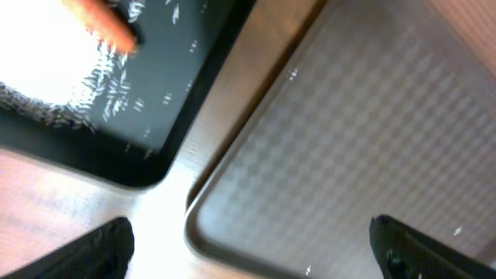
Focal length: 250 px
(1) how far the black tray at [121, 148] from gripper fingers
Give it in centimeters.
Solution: 16.0 cm.
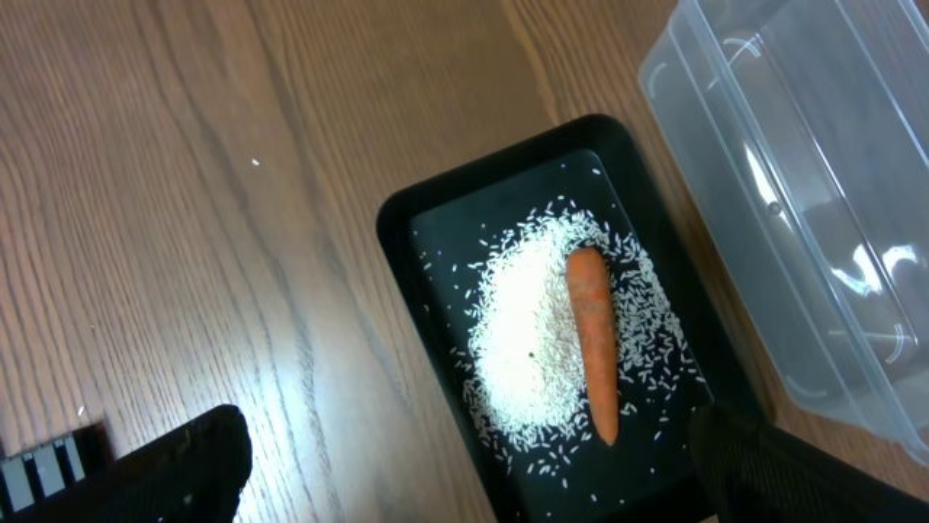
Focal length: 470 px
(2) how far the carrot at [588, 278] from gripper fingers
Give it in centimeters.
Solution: 24.6 cm.
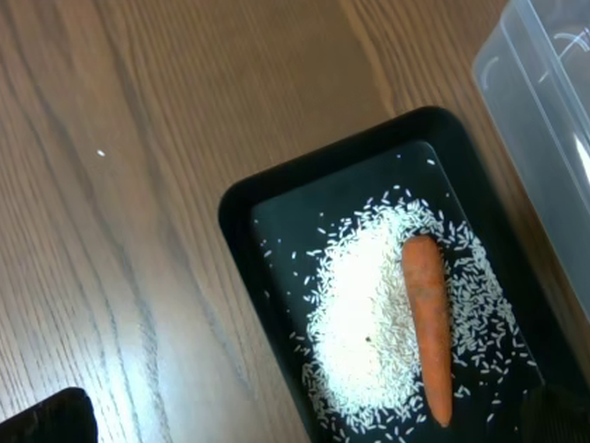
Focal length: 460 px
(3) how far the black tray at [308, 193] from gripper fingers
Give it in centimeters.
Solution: 27.0 cm.
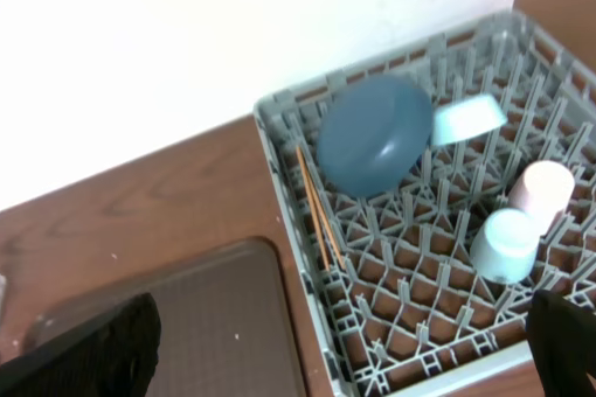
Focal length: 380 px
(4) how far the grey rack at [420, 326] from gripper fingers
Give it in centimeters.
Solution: 39.8 cm.
